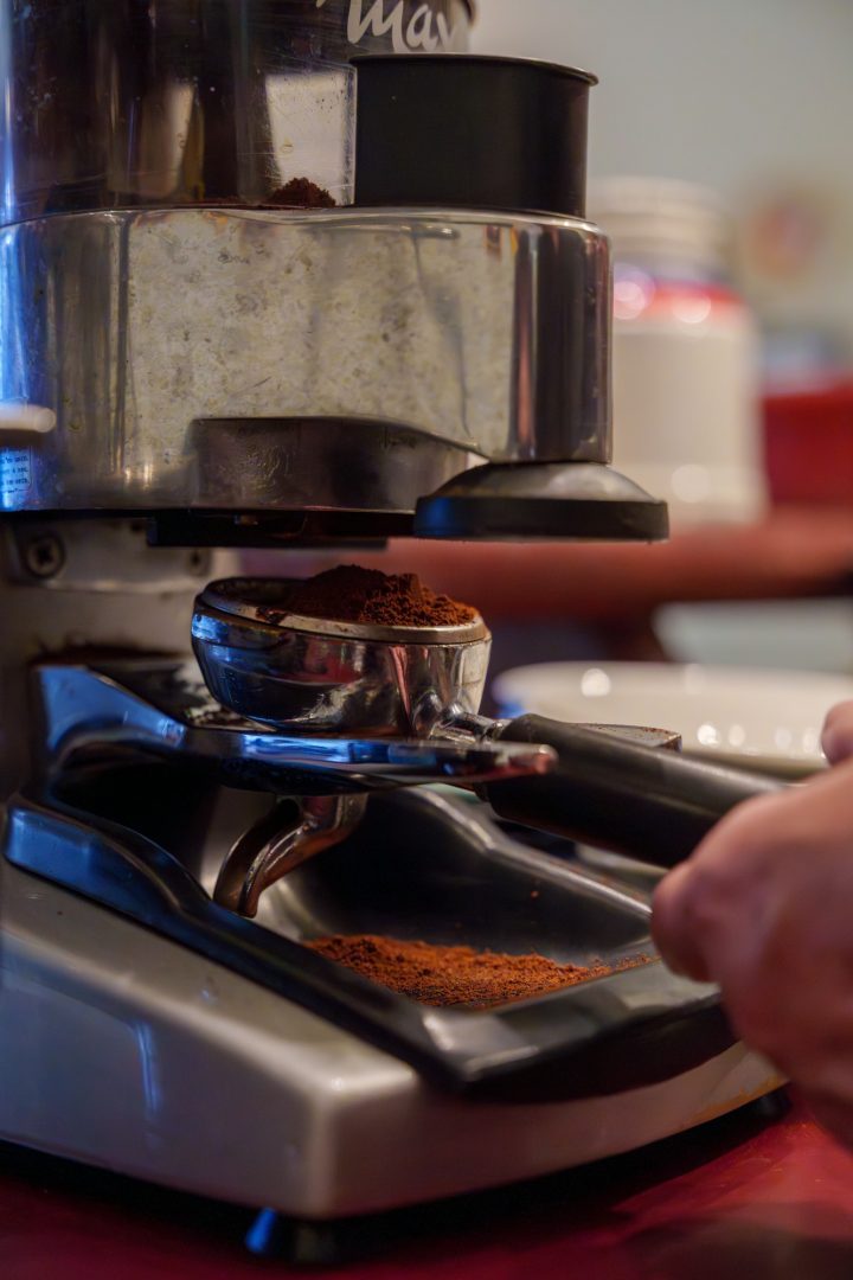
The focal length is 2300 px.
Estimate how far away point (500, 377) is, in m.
0.599
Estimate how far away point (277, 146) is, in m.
0.624
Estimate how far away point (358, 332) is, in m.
0.601
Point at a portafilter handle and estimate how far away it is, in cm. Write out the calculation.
Position in the image: (621, 793)
Edges: (487, 785), (776, 793)
Apparent size = √((776 − 487)² + (793 − 785)²) = 289 px
Physical size ≈ 7.0 cm
Distance = focal length × physical size / apparent size = 2300 × 7.0 / 289 = 55.7 cm
